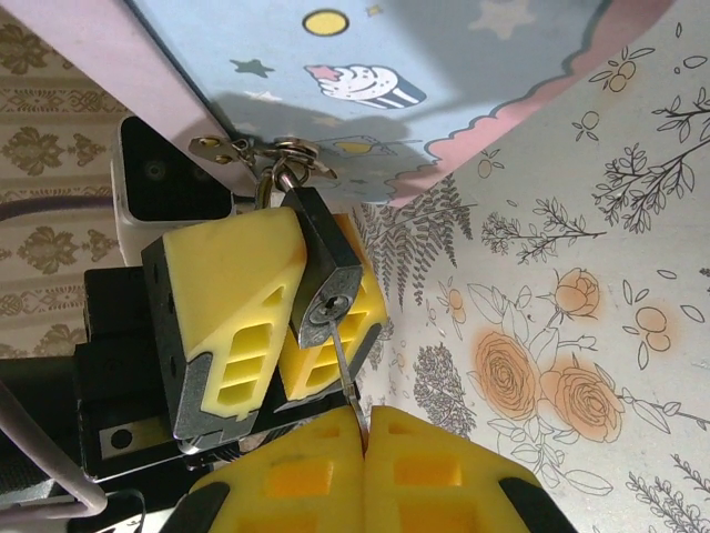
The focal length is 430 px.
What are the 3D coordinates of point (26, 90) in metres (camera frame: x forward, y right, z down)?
(0.606, -0.470, -0.248)

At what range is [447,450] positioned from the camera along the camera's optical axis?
0.234 feet

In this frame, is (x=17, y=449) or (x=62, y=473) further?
(x=17, y=449)

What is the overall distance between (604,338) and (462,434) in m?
0.111

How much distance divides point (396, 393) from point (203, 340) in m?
0.217

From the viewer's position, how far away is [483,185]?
18.7 centimetres

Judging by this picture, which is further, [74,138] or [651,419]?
[74,138]

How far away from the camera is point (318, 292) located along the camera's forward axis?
0.100m

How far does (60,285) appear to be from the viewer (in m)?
0.619

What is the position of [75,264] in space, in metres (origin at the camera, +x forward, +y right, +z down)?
(0.627, -0.412, -0.002)

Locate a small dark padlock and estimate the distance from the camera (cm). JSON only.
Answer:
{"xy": [327, 284], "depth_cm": 9.9}

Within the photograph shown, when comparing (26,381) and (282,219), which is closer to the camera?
(282,219)

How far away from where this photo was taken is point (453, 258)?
214mm

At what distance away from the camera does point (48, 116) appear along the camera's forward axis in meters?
0.615

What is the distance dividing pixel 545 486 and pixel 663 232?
0.378 ft

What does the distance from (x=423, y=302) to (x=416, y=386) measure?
5.8 cm

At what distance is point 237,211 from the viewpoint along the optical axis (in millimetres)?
197

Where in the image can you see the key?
[346, 382]

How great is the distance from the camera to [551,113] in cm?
14.9
